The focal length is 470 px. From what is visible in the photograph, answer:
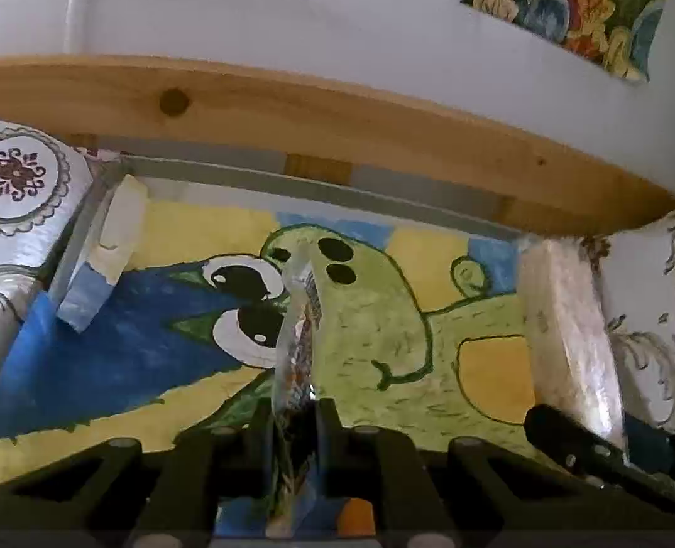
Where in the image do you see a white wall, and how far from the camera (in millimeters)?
(323, 7), 325 millimeters

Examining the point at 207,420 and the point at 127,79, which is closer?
the point at 207,420

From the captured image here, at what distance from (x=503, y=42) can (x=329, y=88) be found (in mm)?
186

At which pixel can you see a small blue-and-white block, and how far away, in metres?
(106, 265), 0.240 metres

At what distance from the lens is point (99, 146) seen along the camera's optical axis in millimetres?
280

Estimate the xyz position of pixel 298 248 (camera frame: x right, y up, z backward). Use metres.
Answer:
(-0.027, 0.018, -0.318)

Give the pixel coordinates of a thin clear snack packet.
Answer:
(301, 315)

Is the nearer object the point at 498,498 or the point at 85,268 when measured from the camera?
the point at 498,498

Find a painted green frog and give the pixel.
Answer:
(379, 321)

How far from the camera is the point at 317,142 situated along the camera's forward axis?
319mm

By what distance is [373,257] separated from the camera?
0.335 metres

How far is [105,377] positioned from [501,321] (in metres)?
0.269

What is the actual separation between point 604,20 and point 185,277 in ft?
1.493

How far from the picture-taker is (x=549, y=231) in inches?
15.57

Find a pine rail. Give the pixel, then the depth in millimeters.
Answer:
(229, 108), 293 millimeters

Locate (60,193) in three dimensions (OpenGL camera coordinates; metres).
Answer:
(-0.154, 0.047, -0.226)

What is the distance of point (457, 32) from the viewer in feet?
1.158

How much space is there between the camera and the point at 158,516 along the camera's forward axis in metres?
0.061

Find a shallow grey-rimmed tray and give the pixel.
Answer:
(191,174)

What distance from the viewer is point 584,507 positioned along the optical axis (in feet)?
0.211

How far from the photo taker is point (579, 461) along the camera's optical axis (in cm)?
14.4

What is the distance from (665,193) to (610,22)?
0.184 meters
